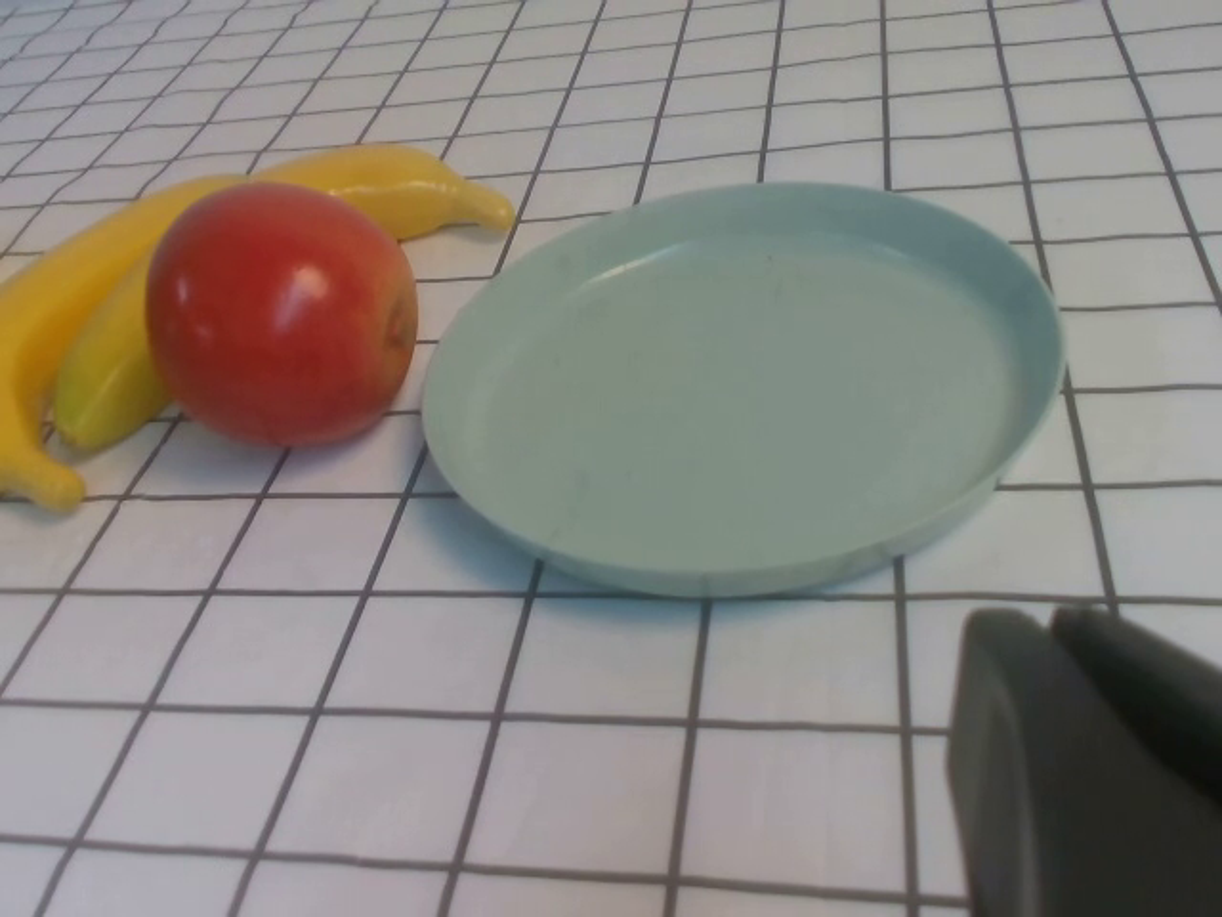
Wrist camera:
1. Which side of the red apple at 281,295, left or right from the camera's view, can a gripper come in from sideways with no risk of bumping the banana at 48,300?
Right.
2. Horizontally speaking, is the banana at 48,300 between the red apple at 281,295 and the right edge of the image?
No.
